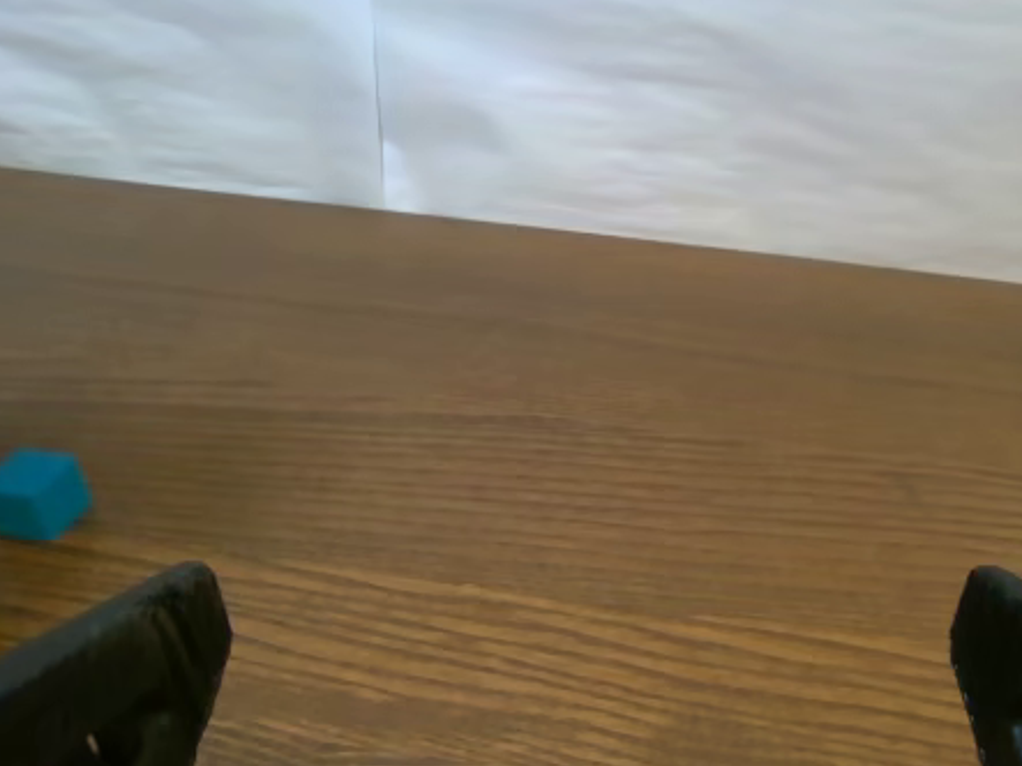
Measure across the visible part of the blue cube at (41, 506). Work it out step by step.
Actual size ≈ 4.1 cm
Edges: (12, 453), (57, 536)
Apparent size = √((57 - 12)² + (536 - 453)²) = 94 px
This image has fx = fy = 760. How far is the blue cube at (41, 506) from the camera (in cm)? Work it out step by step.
Depth = focal length × actual size / apparent size = 760 × 4.1 / 94 = 33.1 cm
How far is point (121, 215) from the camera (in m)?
0.598
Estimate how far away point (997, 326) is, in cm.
55.7
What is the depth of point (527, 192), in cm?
62.8
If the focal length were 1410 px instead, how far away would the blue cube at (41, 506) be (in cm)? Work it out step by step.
Depth = focal length × actual size / apparent size = 1410 × 4.1 / 94 = 61.5 cm
